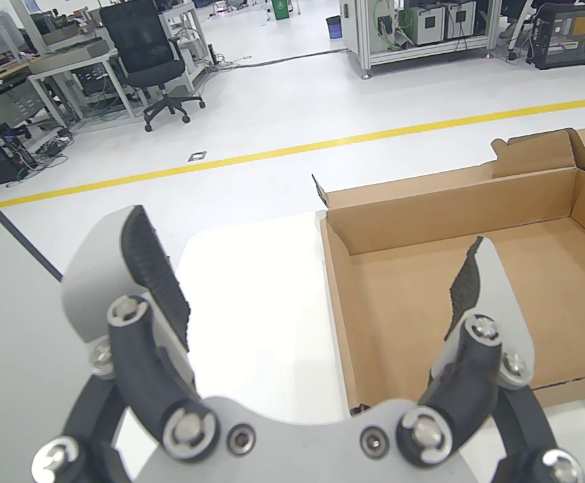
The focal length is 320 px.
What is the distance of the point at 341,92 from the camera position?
103.16 inches

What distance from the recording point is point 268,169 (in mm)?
1977

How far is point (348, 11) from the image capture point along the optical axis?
267.2 centimetres

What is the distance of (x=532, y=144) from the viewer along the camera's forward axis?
39.8 cm

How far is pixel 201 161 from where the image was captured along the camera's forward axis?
223.9 cm

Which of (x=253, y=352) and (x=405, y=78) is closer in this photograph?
(x=253, y=352)

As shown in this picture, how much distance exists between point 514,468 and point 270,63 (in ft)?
13.614

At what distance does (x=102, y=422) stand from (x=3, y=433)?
518 mm

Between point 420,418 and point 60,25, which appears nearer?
point 420,418

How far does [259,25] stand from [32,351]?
19.097ft

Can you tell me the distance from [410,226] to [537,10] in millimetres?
3191

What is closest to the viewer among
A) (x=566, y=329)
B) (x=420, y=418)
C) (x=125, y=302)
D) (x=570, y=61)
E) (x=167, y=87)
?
(x=420, y=418)

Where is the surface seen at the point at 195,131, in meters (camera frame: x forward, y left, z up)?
(2.648, 0.830, 0.940)

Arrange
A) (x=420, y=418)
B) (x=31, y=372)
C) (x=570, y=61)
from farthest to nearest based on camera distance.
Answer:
(x=570, y=61) → (x=31, y=372) → (x=420, y=418)

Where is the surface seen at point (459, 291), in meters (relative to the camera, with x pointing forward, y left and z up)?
(0.107, -0.059, -0.018)

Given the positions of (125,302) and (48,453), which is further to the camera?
(125,302)

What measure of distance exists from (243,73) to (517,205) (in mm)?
3805

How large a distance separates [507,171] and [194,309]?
46.1 centimetres

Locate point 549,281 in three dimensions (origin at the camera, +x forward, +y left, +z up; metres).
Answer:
(0.316, -0.274, -0.044)

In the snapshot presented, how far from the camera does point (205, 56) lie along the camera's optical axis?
3815 mm

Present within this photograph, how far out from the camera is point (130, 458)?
28.5 cm

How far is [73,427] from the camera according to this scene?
72 mm

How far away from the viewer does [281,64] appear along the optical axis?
11.379 feet
